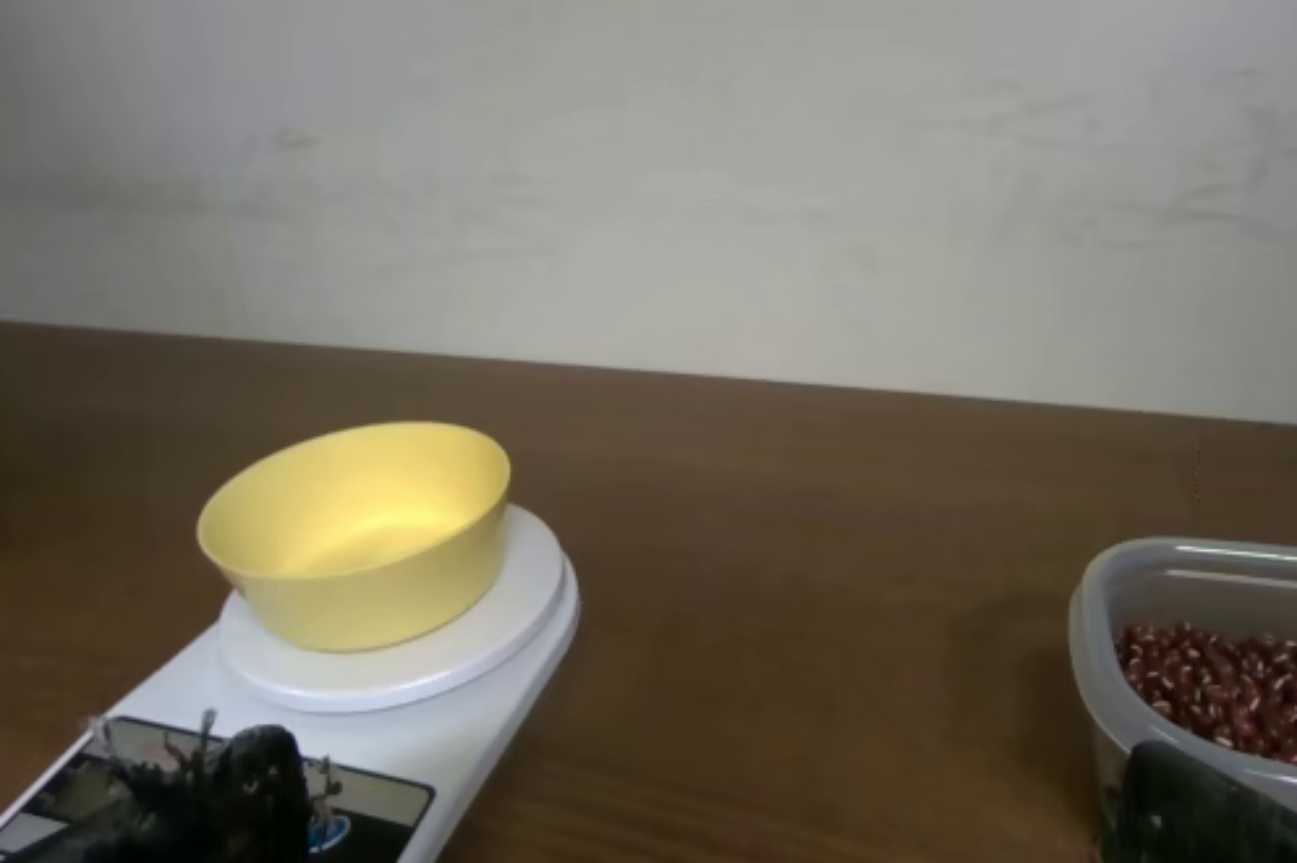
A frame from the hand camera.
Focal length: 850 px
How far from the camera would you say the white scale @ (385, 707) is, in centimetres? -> 31.4 cm
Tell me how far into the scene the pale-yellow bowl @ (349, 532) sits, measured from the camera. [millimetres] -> 388 mm
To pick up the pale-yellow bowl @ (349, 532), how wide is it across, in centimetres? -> 11.2 cm
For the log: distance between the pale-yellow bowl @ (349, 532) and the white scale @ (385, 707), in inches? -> 4.2 in
